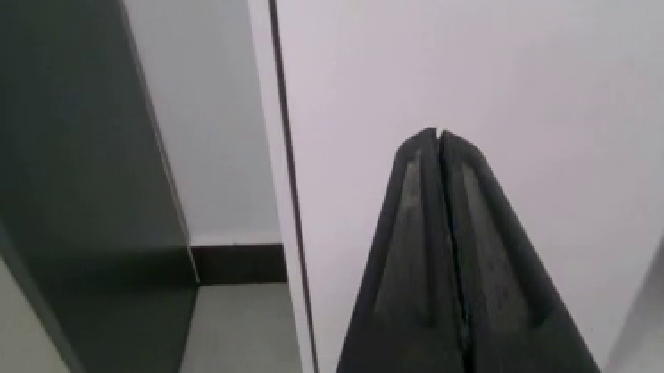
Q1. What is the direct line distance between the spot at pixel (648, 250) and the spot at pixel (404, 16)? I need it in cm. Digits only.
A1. 24.2

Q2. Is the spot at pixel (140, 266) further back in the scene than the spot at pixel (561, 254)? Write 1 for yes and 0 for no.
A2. 1

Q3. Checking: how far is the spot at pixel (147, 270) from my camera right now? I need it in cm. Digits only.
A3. 61.8

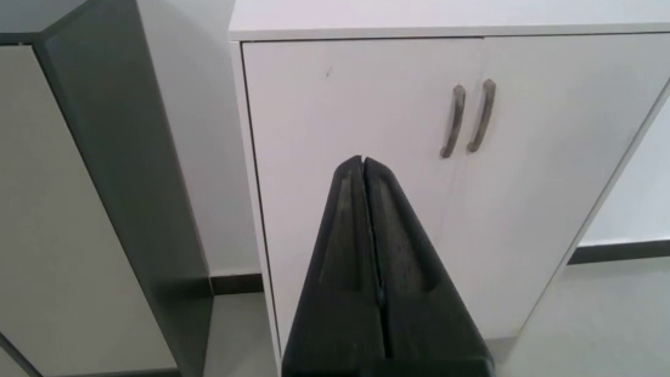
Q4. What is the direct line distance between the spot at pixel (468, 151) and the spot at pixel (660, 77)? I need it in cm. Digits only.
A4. 23.4

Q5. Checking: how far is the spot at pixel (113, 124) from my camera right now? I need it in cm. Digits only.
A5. 50.6

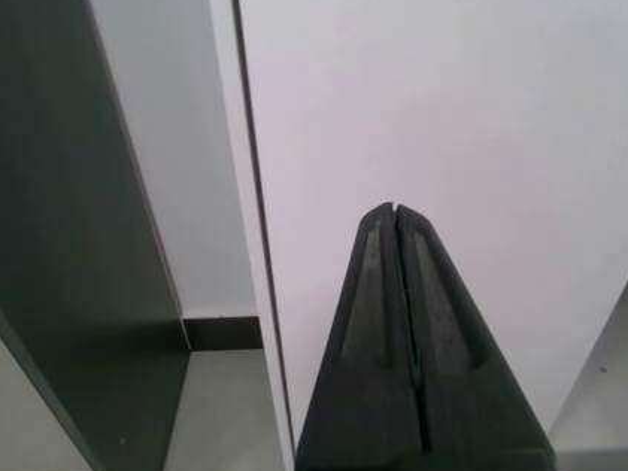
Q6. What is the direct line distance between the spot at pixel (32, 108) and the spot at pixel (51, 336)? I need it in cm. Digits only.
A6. 17.8

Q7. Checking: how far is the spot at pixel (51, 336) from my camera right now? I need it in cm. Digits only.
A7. 40.6

